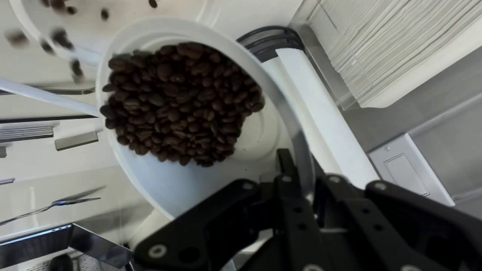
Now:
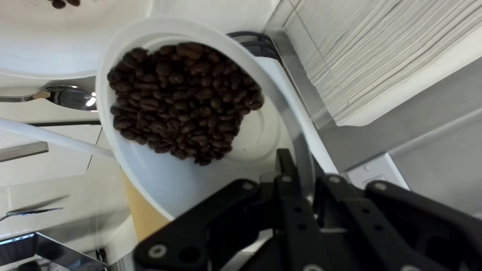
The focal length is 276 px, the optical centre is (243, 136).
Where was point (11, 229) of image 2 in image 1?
[51, 220]
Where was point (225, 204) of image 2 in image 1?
on the gripper
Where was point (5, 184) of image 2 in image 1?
[55, 174]
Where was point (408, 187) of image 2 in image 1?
[428, 166]
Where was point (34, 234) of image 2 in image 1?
[71, 225]
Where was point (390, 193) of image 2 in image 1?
on the gripper
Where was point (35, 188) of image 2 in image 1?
[79, 178]
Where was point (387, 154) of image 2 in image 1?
[406, 134]
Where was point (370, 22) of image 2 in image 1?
[390, 11]
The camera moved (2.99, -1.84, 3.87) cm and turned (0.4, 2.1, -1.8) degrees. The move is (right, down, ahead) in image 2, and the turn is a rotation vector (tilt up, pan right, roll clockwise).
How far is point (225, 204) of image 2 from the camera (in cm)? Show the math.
In image 1: it moves with the camera, so can't triangulate
Depth ≈ 10.6 cm
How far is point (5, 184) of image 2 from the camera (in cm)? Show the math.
In image 1: (55, 174)
Lens distortion: small
Without the rotation = (55, 174) rotated by (-0.4, -2.1, 1.8) degrees = (38, 171)
Parallax in x = 38 − 5 = 33 px
Pixels from centre = 38 − 243 = -205 px
Depth = (focal length × move right − pixels from centre × move ahead) / parallax = (276 × 2.99 − (-205) × 3.87) / 33 = (825.24 − (-793.35)) / 33 = 1618.59 / 33 = 49.0 cm
